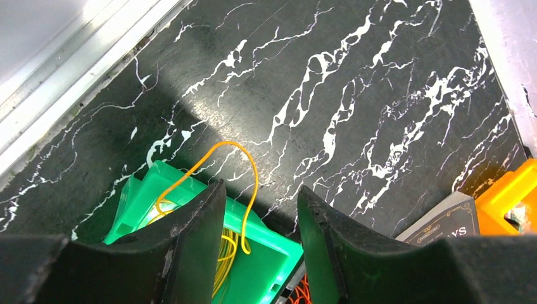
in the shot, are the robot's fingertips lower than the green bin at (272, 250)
No.
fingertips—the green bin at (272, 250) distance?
Close to 3 in.
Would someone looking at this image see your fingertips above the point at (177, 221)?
Yes.
